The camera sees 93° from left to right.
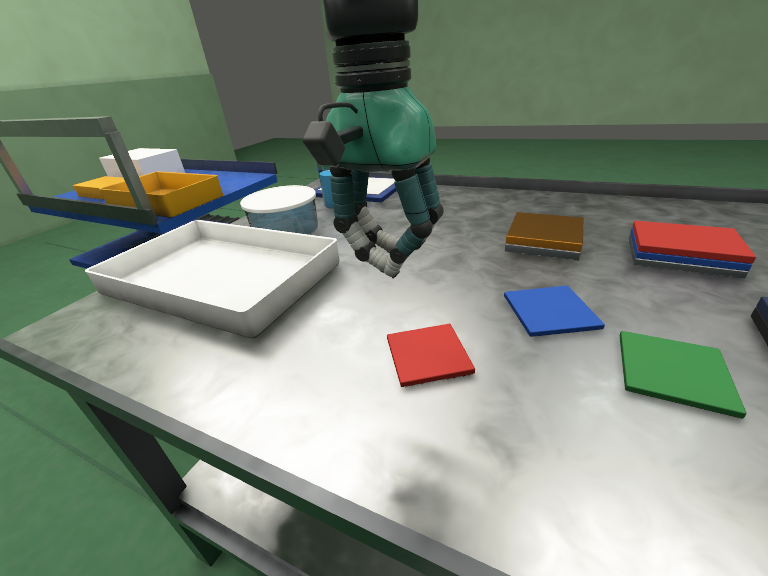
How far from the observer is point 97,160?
4.039 metres

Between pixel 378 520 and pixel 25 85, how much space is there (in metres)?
5.100

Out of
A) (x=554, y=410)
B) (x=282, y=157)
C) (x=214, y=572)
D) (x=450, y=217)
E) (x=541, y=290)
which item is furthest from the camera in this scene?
(x=282, y=157)

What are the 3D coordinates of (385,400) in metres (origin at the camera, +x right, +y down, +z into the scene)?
(0.002, 0.140, 0.449)

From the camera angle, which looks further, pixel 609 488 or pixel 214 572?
pixel 214 572

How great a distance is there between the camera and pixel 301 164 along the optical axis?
5417 millimetres

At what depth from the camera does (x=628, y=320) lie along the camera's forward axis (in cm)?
54.1

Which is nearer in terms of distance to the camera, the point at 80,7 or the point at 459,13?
the point at 80,7

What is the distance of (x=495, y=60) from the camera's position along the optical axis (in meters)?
6.401

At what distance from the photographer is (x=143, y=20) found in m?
4.253

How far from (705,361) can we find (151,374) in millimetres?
739

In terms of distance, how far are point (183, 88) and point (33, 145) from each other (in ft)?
6.302

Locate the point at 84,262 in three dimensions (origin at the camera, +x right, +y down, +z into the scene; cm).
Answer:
(-135.5, -11.5, 163.5)

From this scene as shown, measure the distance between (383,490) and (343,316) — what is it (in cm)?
30.0

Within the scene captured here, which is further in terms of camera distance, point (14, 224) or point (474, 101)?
point (474, 101)

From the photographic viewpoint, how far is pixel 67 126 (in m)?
1.112

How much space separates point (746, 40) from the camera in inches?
198.44

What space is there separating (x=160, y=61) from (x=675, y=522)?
599.0 cm

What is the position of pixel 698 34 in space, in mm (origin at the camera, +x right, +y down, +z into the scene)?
(4530, -3651, 5205)

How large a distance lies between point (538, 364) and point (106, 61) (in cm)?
546.1

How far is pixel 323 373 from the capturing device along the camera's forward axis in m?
0.496

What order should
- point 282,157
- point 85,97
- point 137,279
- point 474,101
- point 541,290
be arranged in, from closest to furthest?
1. point 541,290
2. point 137,279
3. point 85,97
4. point 282,157
5. point 474,101

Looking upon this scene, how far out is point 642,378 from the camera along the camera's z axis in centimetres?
43.4
